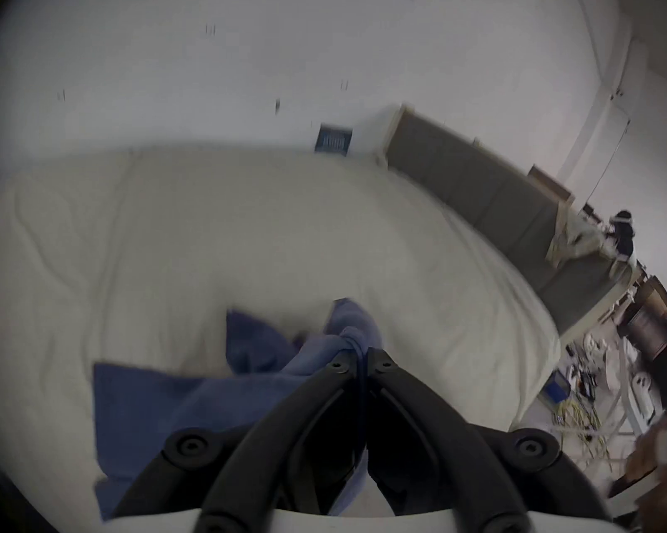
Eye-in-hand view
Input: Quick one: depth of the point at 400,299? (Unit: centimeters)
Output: approximately 46.7 cm
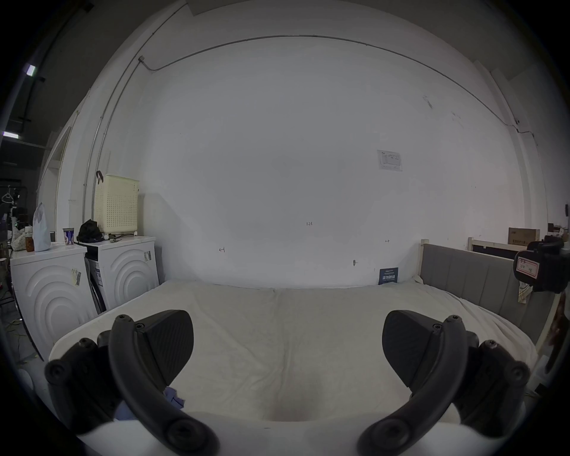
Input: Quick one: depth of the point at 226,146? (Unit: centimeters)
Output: approximately 117.9 cm
